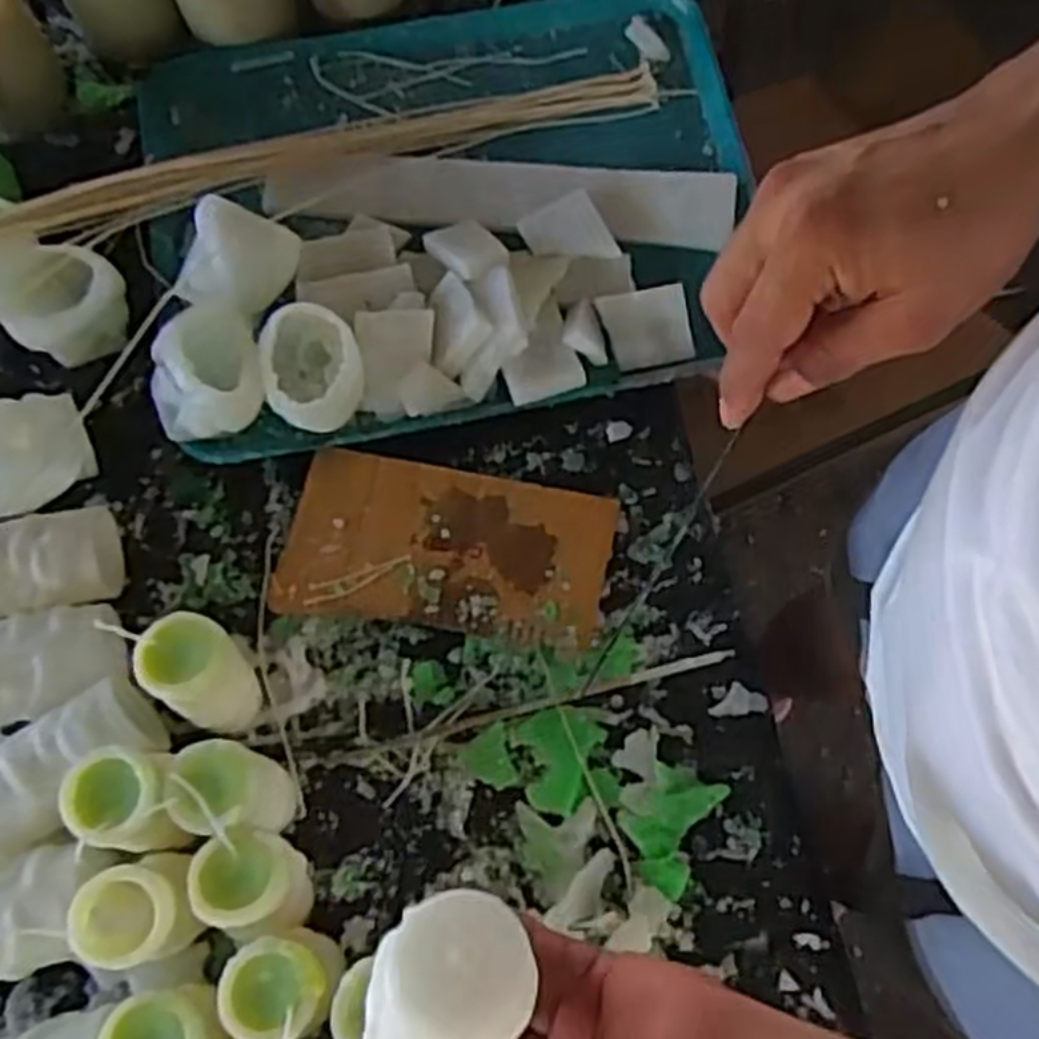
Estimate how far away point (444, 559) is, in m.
0.681
